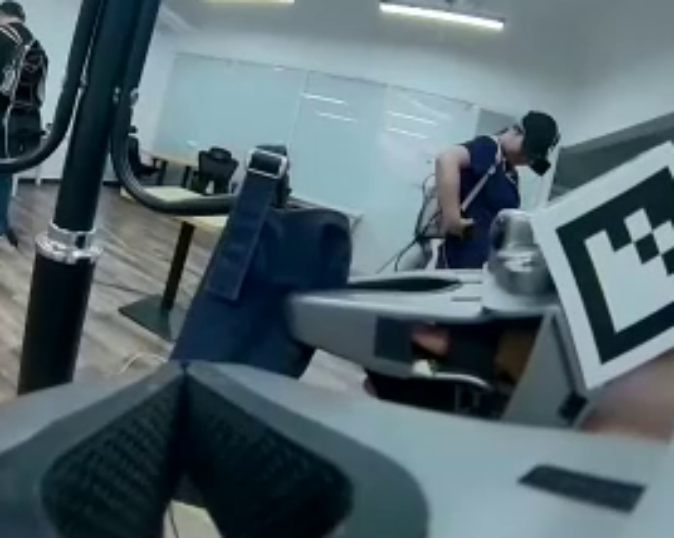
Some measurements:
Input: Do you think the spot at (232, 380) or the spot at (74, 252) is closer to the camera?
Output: the spot at (232, 380)
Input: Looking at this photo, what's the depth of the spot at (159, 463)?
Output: about 9.5 cm
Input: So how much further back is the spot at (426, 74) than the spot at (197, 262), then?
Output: about 108.5 cm
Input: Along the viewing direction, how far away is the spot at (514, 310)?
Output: about 16.1 cm
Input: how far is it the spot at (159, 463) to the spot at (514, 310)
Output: about 13.7 cm
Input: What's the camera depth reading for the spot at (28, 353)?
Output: about 24.2 cm
